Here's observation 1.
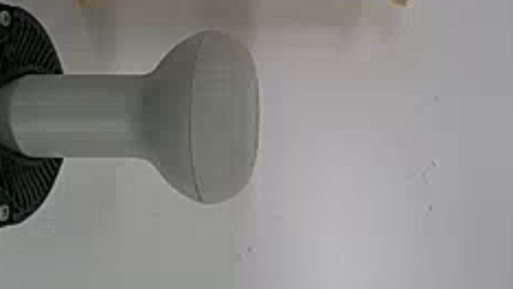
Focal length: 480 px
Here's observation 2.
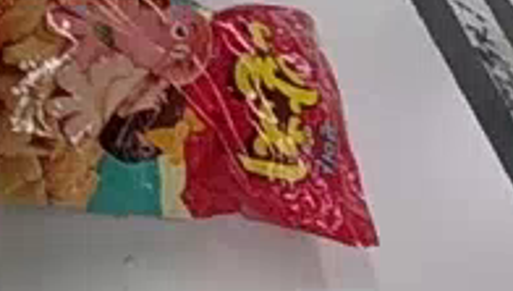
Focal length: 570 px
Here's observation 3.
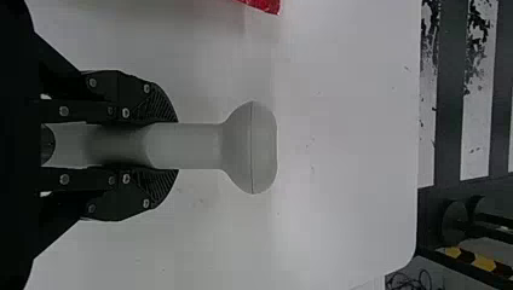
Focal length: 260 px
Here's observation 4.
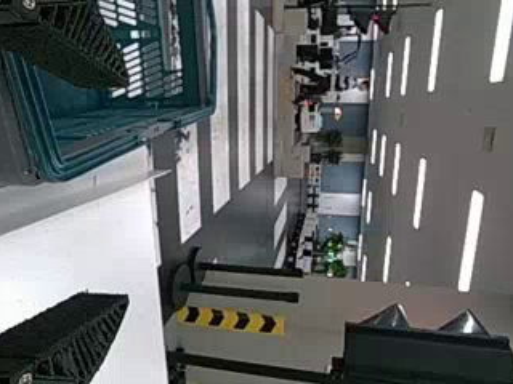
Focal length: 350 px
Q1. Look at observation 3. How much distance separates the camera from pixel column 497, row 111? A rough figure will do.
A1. Around 2082mm.

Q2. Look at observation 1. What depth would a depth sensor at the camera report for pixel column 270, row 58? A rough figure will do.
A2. About 317mm.

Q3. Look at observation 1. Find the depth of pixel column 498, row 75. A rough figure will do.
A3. Around 416mm.

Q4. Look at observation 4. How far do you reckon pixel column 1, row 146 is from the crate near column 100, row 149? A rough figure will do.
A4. That's roughly 67mm.

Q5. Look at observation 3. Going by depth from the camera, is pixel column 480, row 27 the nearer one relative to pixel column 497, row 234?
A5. no

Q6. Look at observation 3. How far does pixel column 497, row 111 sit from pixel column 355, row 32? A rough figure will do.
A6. About 2476mm apart.

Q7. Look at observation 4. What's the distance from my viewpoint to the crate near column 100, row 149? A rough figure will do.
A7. Roughly 249mm from the viewpoint.

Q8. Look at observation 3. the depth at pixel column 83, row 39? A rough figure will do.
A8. About 217mm.

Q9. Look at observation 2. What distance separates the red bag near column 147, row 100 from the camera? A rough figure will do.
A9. The camera is 281mm from the red bag near column 147, row 100.

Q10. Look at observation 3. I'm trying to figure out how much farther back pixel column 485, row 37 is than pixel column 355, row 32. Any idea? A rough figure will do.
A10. 1580mm behind.

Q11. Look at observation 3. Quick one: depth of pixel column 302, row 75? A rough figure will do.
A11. 318mm.

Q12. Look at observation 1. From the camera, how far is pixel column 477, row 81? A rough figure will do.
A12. Pixel column 477, row 81 sits about 406mm away.

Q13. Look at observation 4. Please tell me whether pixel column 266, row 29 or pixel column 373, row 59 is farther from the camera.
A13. Pixel column 373, row 59 lies farther out.

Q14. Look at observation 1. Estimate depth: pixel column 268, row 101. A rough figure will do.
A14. It's 321mm away.

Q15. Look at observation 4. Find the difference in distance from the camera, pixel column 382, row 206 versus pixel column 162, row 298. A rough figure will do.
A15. 7272mm farther.

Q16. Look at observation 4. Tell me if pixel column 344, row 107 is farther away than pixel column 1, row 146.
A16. yes

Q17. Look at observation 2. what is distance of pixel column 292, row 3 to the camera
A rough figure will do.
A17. That's 503mm.

